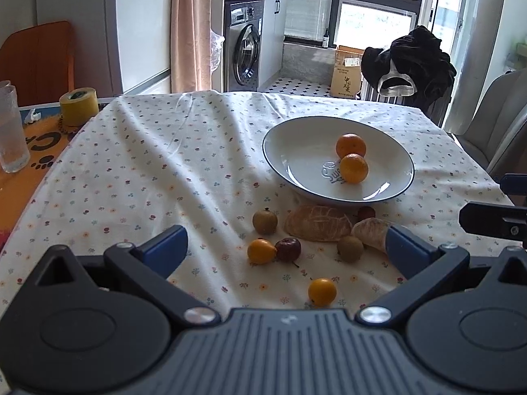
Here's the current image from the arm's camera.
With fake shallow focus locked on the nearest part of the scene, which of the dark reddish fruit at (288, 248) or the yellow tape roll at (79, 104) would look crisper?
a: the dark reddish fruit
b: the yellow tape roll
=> a
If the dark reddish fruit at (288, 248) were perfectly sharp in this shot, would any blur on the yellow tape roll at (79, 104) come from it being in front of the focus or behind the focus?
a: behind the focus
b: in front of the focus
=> a
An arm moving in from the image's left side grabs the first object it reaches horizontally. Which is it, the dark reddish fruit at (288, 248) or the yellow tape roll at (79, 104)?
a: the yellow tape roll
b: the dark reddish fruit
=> a
